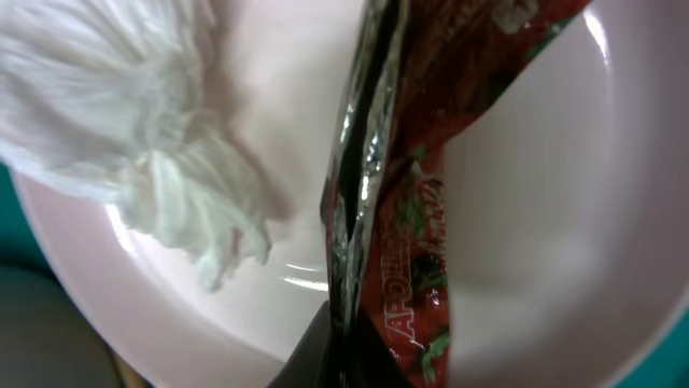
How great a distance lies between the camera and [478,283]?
0.348 ft

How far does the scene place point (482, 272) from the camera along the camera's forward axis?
0.105 m

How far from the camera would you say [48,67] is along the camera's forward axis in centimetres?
10.0

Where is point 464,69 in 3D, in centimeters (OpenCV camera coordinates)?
(3.2, -3.2, 9.1)

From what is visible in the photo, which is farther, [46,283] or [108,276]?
[46,283]

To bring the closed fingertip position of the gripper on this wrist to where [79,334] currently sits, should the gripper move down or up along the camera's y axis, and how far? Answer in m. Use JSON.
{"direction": "down", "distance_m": 0.023}

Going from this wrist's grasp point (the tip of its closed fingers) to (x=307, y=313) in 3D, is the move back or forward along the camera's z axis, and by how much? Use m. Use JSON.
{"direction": "forward", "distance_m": 0.019}

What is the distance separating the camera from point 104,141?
0.352ft

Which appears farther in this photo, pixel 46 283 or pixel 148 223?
pixel 46 283

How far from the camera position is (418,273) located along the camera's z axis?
0.105 meters

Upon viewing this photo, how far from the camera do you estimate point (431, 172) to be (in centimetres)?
10.0

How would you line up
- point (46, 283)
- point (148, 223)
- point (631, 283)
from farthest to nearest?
point (46, 283) > point (148, 223) > point (631, 283)

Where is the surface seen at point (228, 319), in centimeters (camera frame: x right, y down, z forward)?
(-3.9, 4.4, 12.1)

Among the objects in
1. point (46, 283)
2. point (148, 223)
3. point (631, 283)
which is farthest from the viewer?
point (46, 283)

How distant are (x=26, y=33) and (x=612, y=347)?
18.5 cm

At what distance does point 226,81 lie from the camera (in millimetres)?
106

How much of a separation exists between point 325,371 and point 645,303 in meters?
0.089

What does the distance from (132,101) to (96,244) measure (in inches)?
2.00

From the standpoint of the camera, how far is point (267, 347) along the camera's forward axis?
121 millimetres

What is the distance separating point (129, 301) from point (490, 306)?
11.9cm

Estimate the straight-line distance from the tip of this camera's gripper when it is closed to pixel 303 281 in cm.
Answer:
2.2

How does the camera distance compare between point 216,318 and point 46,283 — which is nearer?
point 216,318

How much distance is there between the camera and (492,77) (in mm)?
91

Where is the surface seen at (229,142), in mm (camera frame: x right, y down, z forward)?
(-35, -16, 110)

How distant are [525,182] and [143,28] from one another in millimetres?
118

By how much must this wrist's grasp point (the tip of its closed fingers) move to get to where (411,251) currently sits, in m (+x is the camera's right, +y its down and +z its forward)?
(0.021, -0.017, 0.010)

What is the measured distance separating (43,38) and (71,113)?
0.021 meters
